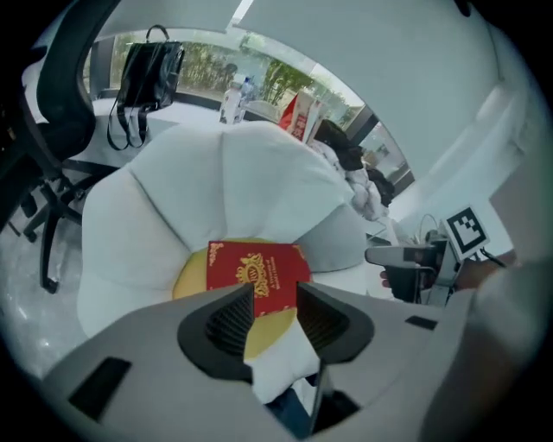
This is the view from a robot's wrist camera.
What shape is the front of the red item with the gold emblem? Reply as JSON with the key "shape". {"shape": "rectangular"}
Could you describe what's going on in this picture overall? A gripper reaches toward a pale, petal-backed chair in a bright room, with a flat decorated item lying on its seat. Behind the chair, a ledge under a strip of windows holds a bag, bottles and some piled fabric. Greenery shows through the glass, and part of a dark office chair is visible on the left.
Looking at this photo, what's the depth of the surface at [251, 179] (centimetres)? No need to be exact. 37
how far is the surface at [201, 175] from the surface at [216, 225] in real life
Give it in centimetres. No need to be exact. 14
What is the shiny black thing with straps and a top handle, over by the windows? A black bag
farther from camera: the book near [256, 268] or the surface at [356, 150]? surface at [356, 150]
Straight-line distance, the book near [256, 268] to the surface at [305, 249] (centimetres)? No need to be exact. 24
